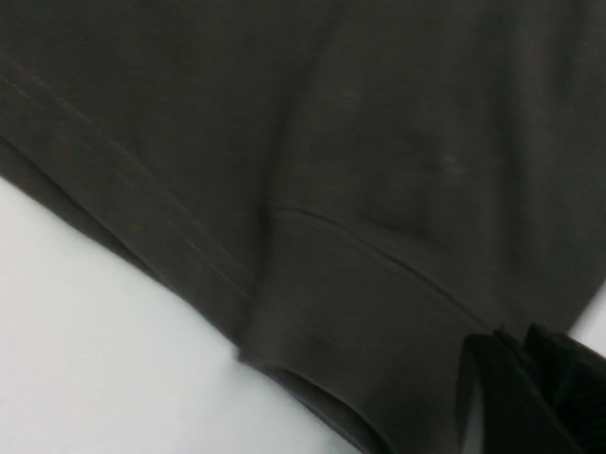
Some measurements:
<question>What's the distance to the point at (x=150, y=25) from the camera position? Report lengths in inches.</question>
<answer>7.5 in.</answer>
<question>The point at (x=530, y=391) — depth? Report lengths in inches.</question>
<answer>3.6 in.</answer>
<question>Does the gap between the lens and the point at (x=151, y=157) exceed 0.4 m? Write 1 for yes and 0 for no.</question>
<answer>0</answer>
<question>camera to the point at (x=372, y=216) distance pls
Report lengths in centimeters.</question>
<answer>19.9 cm.</answer>
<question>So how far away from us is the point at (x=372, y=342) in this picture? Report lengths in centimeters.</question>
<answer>20.1 cm.</answer>
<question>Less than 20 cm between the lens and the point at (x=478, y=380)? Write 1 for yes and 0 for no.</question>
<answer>1</answer>
